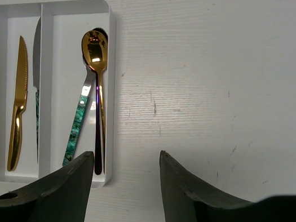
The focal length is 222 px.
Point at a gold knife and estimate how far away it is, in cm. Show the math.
Pixel: (18, 107)
Edge pixels: (13, 170), (25, 43)
Span in pixels = sqrt((25 - 13)^2 + (170 - 43)^2) = 128 px
Real span ≈ 20.6 cm
Depth = focal length * real span / span in pixels = 222 * 20.6 / 128 = 35.7 cm
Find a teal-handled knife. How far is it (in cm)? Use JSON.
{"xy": [36, 95], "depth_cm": 34.3}
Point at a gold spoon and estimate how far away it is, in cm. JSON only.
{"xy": [96, 62], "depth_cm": 31.7}
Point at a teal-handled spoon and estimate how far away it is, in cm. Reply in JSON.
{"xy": [78, 127], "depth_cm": 33.0}
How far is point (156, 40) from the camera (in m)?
0.324
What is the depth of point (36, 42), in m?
0.347
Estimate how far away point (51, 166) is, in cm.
34.7
